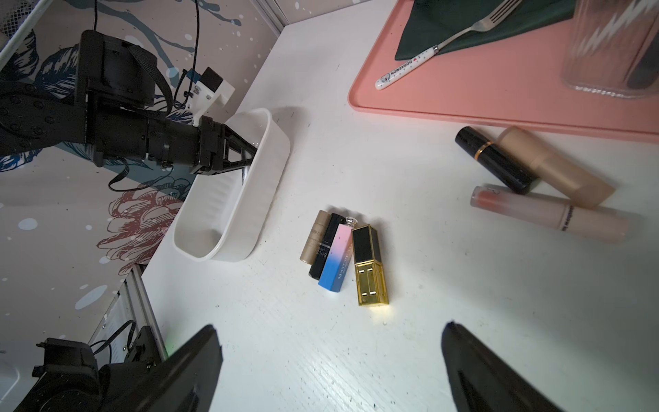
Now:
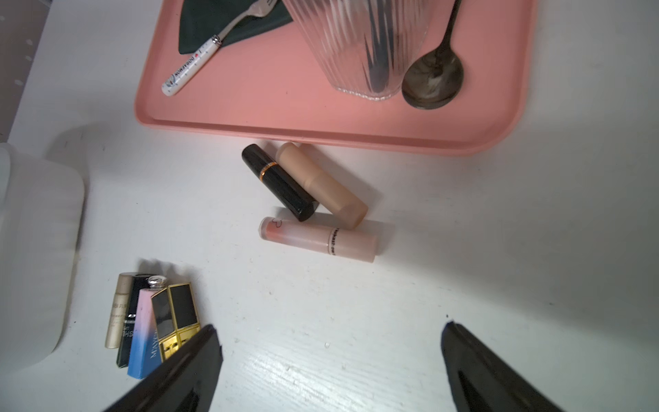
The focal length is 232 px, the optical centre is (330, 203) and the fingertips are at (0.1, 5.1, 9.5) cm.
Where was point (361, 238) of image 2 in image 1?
[608, 218]
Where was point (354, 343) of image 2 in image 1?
[575, 321]
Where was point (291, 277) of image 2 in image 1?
[495, 245]
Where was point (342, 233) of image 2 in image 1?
[579, 210]
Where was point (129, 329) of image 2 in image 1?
[324, 250]
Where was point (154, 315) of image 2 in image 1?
[352, 244]
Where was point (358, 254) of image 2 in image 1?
[600, 233]
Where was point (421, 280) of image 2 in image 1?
out of view
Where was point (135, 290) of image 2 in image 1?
[332, 224]
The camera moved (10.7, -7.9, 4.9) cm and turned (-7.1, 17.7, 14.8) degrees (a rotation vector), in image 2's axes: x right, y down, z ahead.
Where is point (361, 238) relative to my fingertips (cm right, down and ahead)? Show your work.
Match in image 1: (608, 218)
Lens distortion: small
Corrected for the turn = (608, 218) rotated by (7.1, -17.7, -14.8) degrees = (474, 142)
Shift in x = 474 - 361 = 113 px
Pixels from centre = 474 - 330 = 144 px
Depth = (focal length × move right - pixels from centre × move ahead) / shift = (232 × 10.7 - 144 × 4.9) / 113 = (2482.4 - 705.6) / 113 = 1776.8 / 113 = 15.7 cm
Right of the camera ≈ 2.1 cm
Down from the camera ≈ 2.2 cm
Offset = (right, down, depth) - fingertips = (2.1, 2.2, 15.7) - (0.1, 5.1, 9.5) = (2.0, -2.9, 6.2) cm
Would the fingertips close on that exact spot? no
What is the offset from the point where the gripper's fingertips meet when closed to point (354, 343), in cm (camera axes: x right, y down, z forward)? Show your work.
Match in image 1: (575, 321)
Lens distortion: small
Corrected for the turn = (575, 321) rotated by (7.1, -17.7, -14.8) degrees = (465, 224)
Shift in y = 224 - 343 = -119 px
Pixels from centre = 224 - 203 = 21 px
Depth = (focal length × move down - pixels from centre × move ahead) / shift = (232 × (-7.9) - 21 × 4.9) / (-119) = (-1832.8 - 102.9) / (-119) = -1935.7 / (-119) = 16.3 cm
Right of the camera ≈ 1.6 cm
Down from the camera ≈ 9.2 cm
Offset = (right, down, depth) - fingertips = (1.6, 9.2, 16.3) - (0.1, 5.1, 9.5) = (1.5, 4.1, 6.8) cm
Would the fingertips close on that exact spot? no
